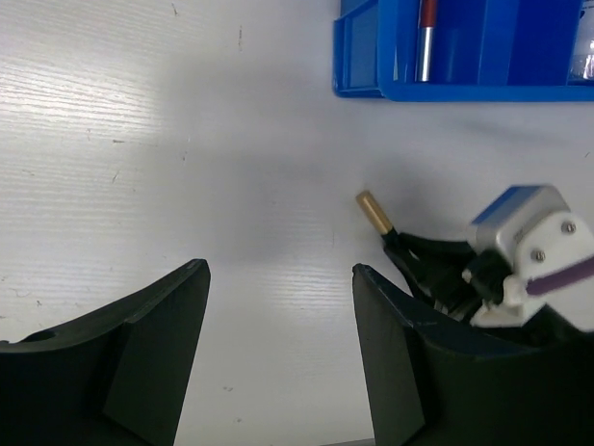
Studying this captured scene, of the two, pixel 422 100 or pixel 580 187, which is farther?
pixel 580 187

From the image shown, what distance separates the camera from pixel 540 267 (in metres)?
0.176

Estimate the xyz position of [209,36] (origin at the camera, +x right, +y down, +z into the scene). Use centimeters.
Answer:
(-6.1, -12.9, 26.1)

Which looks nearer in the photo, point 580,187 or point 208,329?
point 208,329

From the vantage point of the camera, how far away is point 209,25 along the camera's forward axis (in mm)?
259

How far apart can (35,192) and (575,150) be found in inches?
19.24

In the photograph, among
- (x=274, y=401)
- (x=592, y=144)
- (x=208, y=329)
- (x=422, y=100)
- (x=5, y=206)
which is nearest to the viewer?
(x=422, y=100)

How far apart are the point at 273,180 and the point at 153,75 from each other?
114 millimetres

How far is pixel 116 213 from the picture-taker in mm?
274

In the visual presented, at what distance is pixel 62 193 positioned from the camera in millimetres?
259

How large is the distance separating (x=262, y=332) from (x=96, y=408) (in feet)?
0.914

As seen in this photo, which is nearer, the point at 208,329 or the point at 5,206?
the point at 5,206

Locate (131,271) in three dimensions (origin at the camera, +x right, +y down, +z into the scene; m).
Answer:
(-0.128, 0.037, 0.288)

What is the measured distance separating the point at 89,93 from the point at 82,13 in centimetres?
4.8

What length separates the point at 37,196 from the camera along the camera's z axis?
0.255 m

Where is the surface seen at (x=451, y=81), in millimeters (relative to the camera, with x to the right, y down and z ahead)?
(122, -111, 298)

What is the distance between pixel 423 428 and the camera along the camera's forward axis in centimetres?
6.7

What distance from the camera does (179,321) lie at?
114 millimetres

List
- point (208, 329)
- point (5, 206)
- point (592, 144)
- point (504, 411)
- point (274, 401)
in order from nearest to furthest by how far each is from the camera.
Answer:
point (504, 411)
point (5, 206)
point (208, 329)
point (274, 401)
point (592, 144)

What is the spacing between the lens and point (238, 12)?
262 millimetres

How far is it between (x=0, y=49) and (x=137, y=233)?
0.459 ft

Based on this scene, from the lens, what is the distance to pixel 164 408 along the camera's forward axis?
102mm
